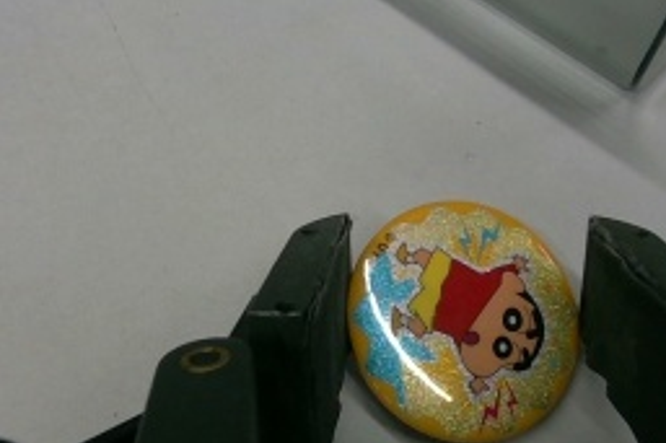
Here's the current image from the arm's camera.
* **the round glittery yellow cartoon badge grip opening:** 0.035 m.
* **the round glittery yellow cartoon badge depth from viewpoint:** 0.087 m.
